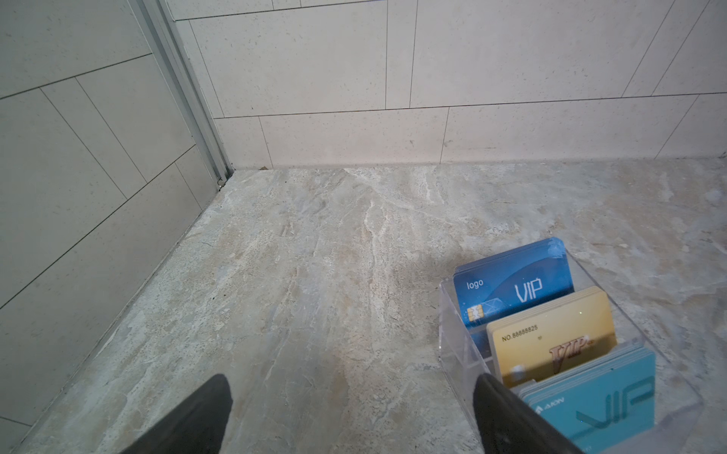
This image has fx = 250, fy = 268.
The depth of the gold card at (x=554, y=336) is 15.7 cm.
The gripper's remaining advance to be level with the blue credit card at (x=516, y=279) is 8.2 cm.
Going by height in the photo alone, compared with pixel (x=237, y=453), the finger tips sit higher.
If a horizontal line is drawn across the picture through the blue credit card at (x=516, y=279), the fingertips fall below it.
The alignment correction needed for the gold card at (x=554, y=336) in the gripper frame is 12.9 cm to the right and 3.2 cm down.
